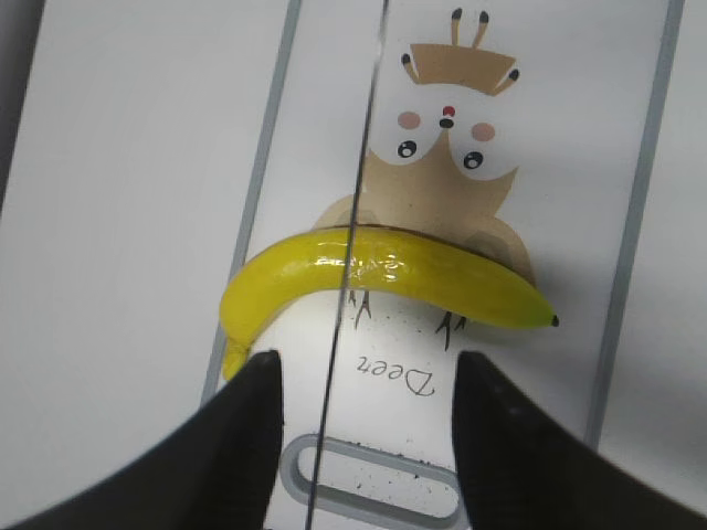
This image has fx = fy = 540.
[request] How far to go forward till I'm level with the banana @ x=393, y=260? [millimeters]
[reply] approximately 163 mm
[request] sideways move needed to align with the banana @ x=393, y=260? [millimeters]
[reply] right 16 mm
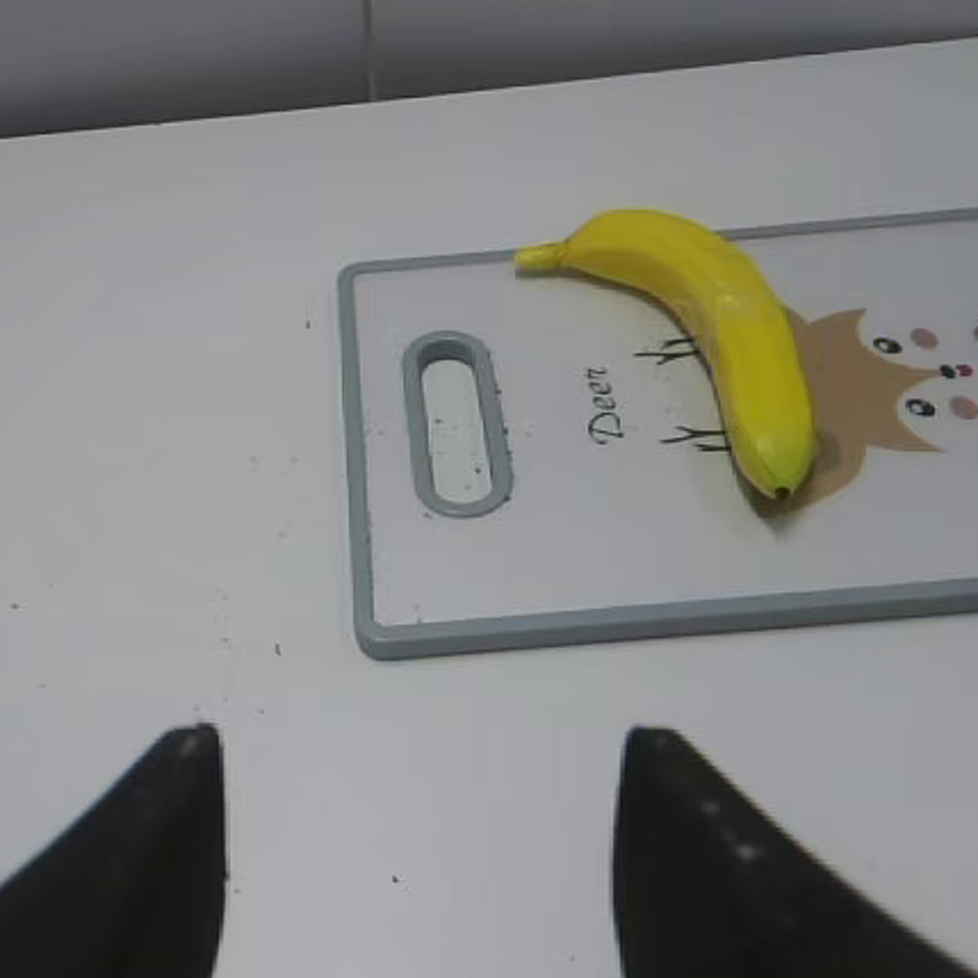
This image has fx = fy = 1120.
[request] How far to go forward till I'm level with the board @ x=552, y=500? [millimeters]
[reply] approximately 319 mm
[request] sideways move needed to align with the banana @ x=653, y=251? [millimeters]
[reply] right 108 mm
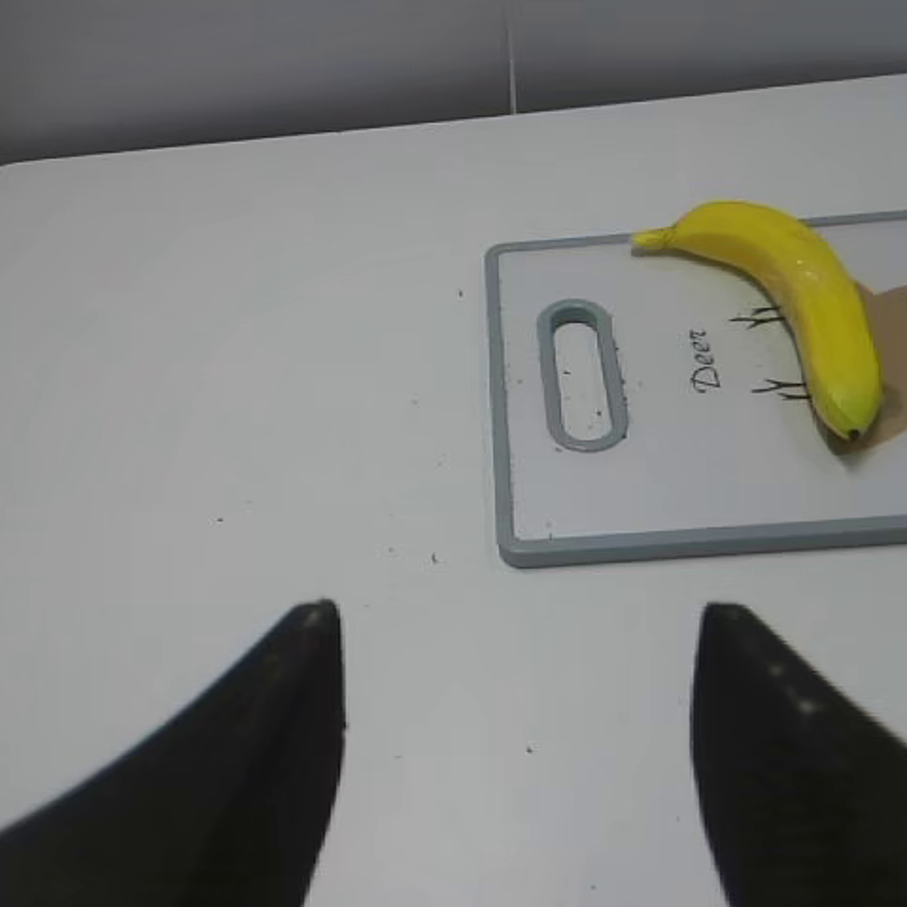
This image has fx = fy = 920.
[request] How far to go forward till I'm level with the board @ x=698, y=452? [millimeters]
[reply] approximately 308 mm
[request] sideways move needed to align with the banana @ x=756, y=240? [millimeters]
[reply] right 132 mm
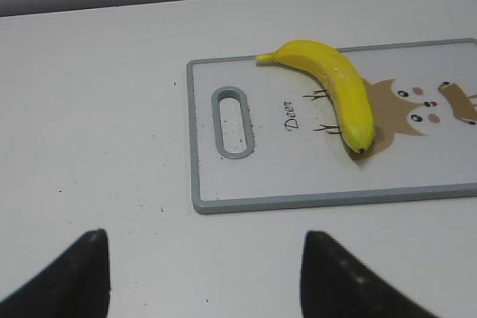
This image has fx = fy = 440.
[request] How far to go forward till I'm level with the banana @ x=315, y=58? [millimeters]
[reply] approximately 404 mm
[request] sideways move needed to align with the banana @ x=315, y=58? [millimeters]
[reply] right 129 mm
